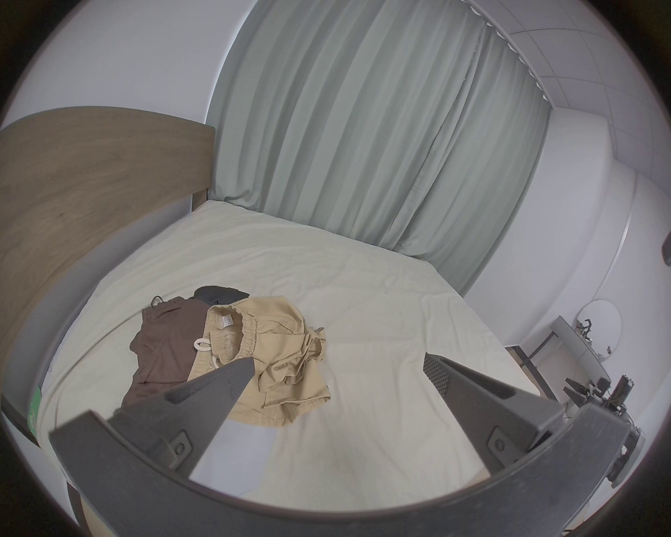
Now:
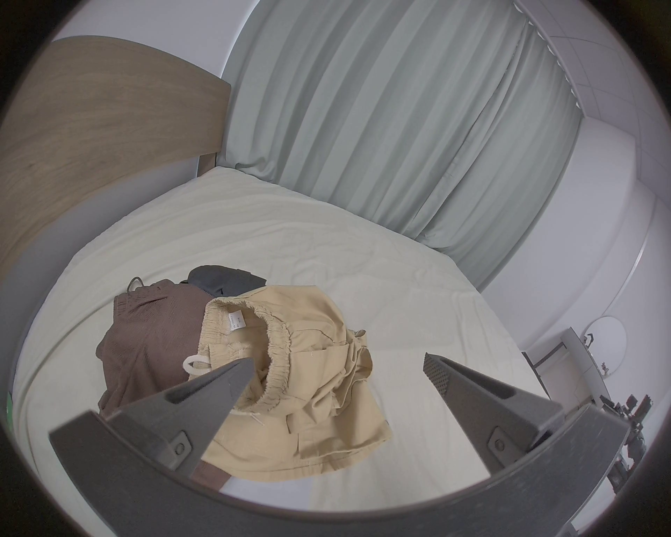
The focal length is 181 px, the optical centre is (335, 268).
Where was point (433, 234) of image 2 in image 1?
[409, 243]
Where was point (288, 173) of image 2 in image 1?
[271, 201]
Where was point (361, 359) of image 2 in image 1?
[316, 346]
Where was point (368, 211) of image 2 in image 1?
[345, 228]
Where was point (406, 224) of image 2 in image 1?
[382, 237]
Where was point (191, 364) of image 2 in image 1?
[199, 344]
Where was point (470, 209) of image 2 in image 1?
[442, 216]
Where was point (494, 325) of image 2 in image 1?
[470, 321]
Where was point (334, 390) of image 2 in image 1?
[293, 365]
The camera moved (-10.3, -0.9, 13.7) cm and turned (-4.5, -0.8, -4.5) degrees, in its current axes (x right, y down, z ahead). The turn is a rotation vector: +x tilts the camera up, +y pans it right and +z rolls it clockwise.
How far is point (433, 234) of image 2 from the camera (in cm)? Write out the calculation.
In image 1: (409, 243)
Lens distortion: too large to triangulate
Depth ~ 134.5 cm
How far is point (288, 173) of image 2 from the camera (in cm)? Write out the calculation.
In image 1: (271, 201)
Lens distortion: too large to triangulate
Depth ~ 100.1 cm
